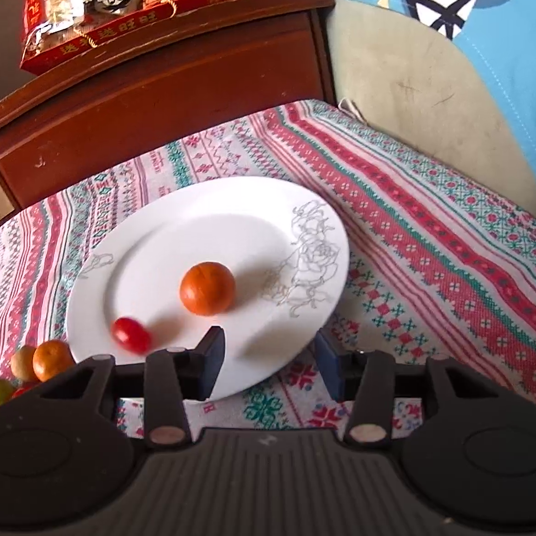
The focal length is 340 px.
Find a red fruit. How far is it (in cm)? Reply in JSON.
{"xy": [128, 331], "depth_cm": 18.5}
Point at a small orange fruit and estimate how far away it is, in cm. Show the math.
Location: (209, 284)
Edge pixels: (179, 289), (235, 289)
Size in the image = 235 - 179 = 56 px
Physical size ≈ 3.3 cm
Depth = focal length * physical size / size in the image = 340 * 3.3 / 56 = 20.0 cm
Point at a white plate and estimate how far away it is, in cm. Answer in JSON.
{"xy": [283, 243], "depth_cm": 23.8}
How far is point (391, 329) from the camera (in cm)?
17.4
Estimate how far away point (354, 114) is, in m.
0.384
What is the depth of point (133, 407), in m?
0.169
